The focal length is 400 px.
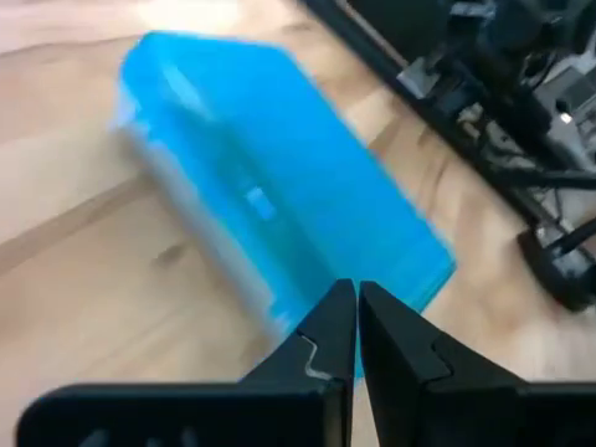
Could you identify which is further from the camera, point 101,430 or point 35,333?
point 35,333

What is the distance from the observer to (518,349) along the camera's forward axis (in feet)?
1.228

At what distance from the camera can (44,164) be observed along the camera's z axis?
0.209m

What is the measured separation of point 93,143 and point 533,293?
1.593 ft

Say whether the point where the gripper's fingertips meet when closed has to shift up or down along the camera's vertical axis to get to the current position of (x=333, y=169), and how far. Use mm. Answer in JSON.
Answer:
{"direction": "up", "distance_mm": 53}

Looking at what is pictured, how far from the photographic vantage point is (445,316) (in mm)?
333

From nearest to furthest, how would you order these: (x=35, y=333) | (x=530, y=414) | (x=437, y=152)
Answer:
(x=530, y=414) → (x=35, y=333) → (x=437, y=152)

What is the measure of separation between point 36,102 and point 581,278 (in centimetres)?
59.1

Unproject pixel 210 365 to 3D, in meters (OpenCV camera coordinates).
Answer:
(-0.041, 0.067, 0.192)

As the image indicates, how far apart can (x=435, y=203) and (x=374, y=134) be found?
0.105 metres

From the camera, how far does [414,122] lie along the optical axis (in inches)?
22.62

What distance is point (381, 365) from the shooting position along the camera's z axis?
78 millimetres

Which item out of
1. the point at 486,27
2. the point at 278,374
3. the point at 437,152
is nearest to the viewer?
the point at 278,374

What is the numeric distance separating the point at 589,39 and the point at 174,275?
16.37 inches

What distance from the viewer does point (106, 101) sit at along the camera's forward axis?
0.260 meters

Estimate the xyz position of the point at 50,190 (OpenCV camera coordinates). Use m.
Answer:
(-0.121, -0.016, 0.203)

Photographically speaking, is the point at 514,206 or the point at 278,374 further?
the point at 514,206

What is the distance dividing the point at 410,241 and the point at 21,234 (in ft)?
0.673

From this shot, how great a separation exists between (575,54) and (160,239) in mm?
402

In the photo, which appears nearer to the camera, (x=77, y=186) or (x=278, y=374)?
(x=278, y=374)

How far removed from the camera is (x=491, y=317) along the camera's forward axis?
1.244 feet

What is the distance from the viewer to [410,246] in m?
0.249

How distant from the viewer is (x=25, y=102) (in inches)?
8.90

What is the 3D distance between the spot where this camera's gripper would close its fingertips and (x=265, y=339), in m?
0.121

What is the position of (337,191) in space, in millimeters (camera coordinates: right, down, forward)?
(23, -18, 233)

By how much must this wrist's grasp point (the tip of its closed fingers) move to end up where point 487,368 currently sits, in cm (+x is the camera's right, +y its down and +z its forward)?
(1.3, 0.2, -4.9)

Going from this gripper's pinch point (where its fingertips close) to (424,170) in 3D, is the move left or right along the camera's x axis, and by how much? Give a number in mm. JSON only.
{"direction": "right", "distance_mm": 140}
